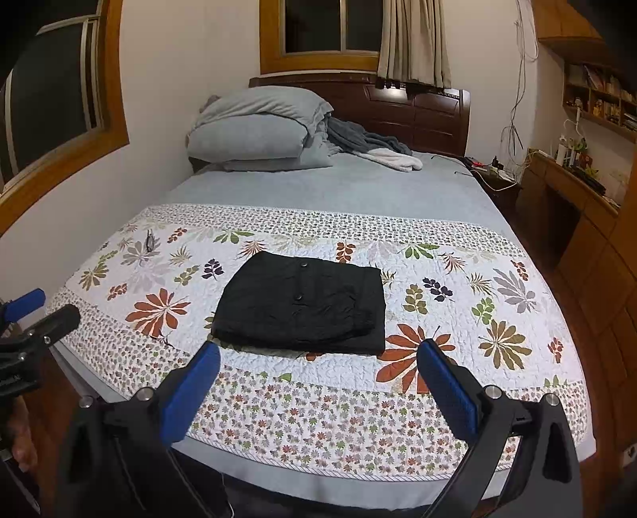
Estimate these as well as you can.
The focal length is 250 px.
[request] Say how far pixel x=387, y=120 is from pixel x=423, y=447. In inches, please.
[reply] 78 inches
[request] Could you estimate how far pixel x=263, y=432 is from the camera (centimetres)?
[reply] 34 centimetres
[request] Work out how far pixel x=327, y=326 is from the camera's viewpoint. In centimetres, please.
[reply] 42 centimetres
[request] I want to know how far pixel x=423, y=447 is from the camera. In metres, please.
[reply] 0.30 metres
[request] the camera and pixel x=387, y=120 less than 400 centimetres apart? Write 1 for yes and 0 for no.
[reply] 1
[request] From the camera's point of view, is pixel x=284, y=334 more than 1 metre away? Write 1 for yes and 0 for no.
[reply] 0
